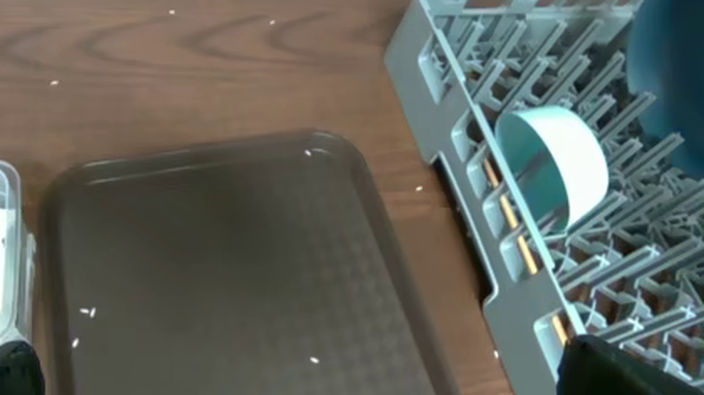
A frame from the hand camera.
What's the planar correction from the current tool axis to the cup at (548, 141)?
right by 20.0 centimetres and down by 9.7 centimetres
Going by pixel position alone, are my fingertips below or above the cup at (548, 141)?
below
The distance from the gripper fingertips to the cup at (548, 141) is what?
roughly 40.4 centimetres
